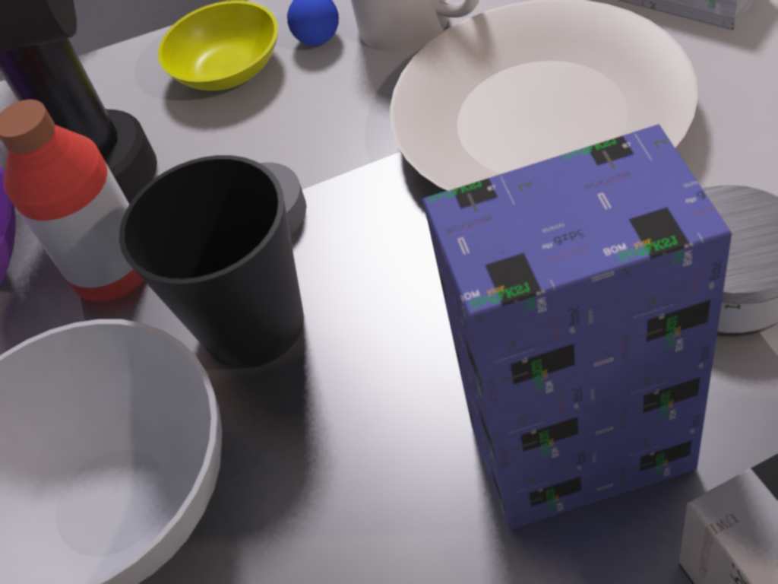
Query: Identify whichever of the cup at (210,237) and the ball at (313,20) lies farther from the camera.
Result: the ball
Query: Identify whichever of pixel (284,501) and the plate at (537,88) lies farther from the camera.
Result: the plate at (537,88)
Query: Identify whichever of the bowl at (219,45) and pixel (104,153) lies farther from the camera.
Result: the bowl at (219,45)
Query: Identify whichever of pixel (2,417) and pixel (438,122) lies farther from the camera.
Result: pixel (438,122)
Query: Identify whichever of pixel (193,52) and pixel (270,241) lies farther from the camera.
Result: pixel (193,52)
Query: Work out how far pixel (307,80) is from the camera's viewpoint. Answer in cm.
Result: 74.3 centimeters
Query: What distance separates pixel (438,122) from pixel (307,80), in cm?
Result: 12.4 centimeters
